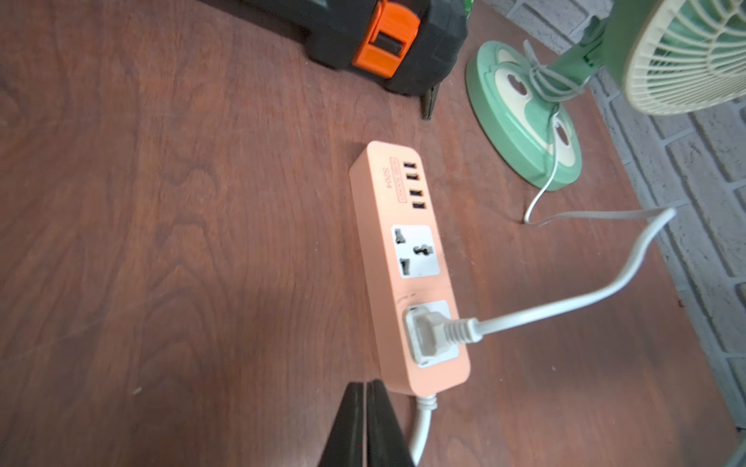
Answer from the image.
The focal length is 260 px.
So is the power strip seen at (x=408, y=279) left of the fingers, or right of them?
My answer: right.
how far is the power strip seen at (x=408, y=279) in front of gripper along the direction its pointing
Around 7.0 cm to go.
